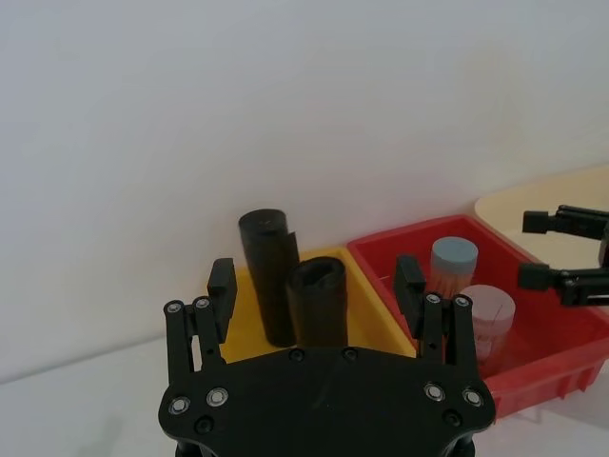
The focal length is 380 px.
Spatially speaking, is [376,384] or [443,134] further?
[443,134]

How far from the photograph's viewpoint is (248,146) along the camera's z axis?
1.278 feet

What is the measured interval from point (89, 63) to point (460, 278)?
421mm

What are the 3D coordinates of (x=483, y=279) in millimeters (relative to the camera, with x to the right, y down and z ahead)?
(238, 66, 492)

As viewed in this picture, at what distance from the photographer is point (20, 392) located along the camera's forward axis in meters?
0.387

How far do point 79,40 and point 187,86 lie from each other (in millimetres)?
89

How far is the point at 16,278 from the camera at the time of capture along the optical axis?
1.152 ft

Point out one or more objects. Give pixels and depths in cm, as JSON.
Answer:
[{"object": "garbage bag", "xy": [320, 305], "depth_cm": 27.8}]

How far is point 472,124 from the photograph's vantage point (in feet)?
1.582

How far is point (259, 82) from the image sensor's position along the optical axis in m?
0.366

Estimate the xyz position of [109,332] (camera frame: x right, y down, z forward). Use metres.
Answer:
(-0.217, 0.116, 0.416)

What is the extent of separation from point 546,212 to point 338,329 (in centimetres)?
18.8

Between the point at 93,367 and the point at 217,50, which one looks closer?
the point at 217,50

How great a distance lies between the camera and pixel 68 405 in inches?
14.81

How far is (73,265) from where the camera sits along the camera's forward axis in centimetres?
36.7

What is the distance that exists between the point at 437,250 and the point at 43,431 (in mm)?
446

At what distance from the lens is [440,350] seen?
13.5 centimetres

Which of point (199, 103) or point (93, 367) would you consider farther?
point (93, 367)
